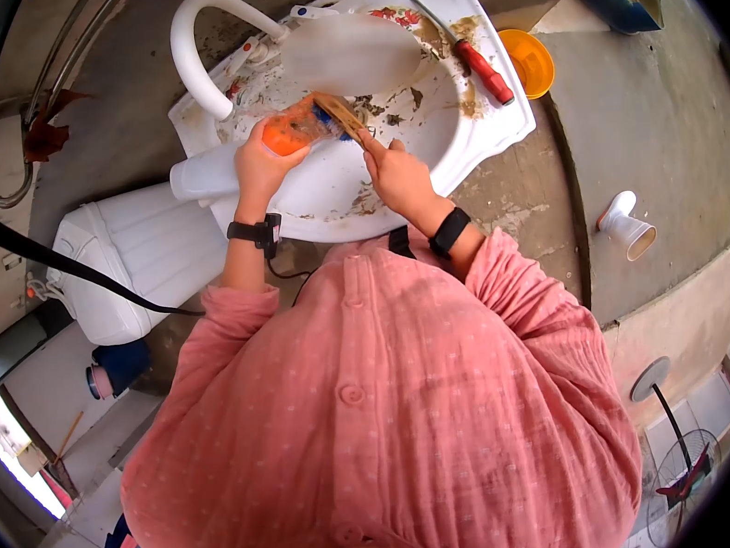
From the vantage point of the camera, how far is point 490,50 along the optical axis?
1.008ft

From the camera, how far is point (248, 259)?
0.35 metres

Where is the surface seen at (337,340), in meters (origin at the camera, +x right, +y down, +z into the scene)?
(-0.020, 0.050, 0.211)

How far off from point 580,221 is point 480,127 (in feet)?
3.32

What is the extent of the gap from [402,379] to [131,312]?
801mm

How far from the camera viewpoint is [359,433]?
0.494 ft

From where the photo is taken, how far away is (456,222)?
314mm

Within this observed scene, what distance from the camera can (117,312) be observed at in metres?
0.61

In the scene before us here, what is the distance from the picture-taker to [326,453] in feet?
0.48

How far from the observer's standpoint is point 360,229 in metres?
0.48

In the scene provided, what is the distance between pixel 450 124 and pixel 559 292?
0.985 ft

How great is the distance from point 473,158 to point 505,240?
173mm

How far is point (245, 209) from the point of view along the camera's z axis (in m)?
0.34

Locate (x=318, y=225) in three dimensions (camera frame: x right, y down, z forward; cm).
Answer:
(-8.2, -8.4, 48.9)

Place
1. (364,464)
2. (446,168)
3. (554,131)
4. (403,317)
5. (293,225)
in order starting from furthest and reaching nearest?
1. (554,131)
2. (293,225)
3. (446,168)
4. (403,317)
5. (364,464)

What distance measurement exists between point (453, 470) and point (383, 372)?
3.33 inches

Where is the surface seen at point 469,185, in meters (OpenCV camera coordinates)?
(0.449, -0.367, 1.110)

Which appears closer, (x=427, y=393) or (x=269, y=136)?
(x=427, y=393)

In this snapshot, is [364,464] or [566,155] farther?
[566,155]

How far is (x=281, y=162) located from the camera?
0.35 m

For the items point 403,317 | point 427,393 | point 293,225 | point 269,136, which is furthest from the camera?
point 293,225

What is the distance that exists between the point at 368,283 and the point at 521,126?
13.72 inches

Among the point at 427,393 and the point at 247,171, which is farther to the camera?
the point at 247,171
